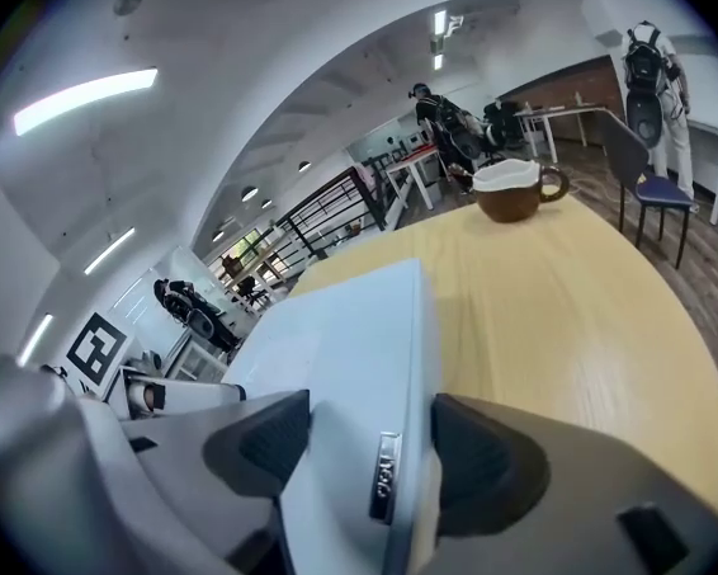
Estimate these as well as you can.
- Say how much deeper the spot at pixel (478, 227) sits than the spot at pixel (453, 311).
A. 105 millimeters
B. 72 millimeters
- B
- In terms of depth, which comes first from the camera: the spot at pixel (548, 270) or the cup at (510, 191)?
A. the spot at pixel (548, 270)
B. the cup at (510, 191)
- A
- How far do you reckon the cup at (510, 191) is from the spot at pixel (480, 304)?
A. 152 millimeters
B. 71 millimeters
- A
